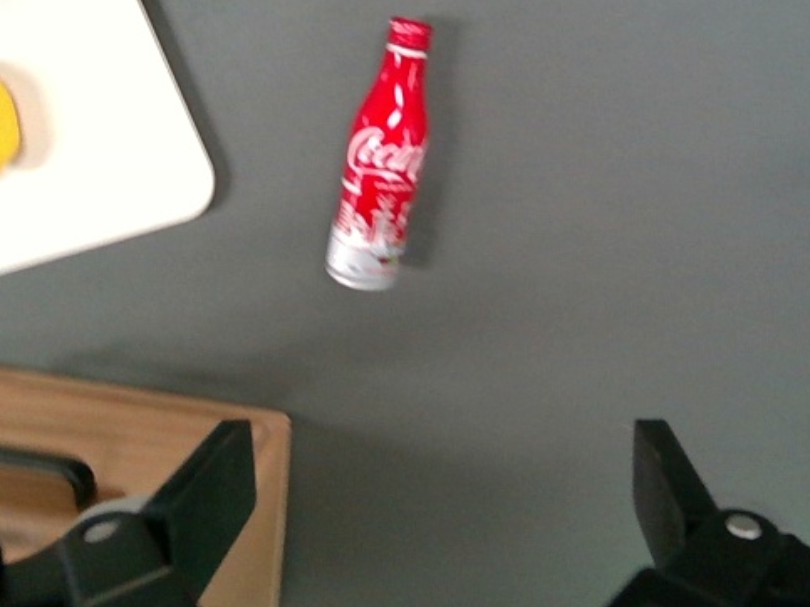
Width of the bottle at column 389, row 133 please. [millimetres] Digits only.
50
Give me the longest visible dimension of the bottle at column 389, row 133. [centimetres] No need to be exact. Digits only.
19
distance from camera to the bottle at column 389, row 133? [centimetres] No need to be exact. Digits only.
42
